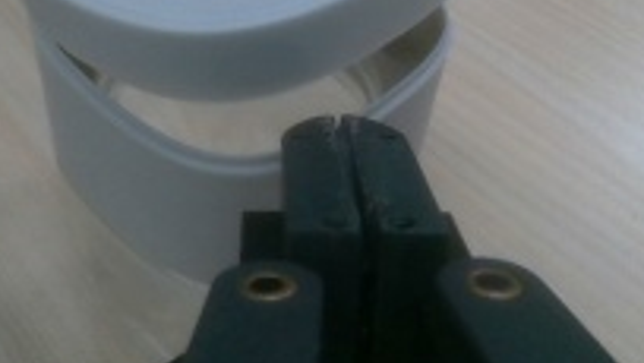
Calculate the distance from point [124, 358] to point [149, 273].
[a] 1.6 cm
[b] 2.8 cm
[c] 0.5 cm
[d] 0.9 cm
[b] 2.8 cm
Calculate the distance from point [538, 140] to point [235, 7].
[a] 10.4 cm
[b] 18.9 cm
[b] 18.9 cm
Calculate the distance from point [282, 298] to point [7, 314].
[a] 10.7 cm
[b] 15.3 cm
[b] 15.3 cm
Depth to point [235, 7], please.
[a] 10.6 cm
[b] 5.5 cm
[a] 10.6 cm
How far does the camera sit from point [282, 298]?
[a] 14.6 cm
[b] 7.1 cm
[b] 7.1 cm
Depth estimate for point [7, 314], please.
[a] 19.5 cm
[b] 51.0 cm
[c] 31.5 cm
[a] 19.5 cm
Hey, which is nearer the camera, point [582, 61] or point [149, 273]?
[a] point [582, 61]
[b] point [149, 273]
[b] point [149, 273]
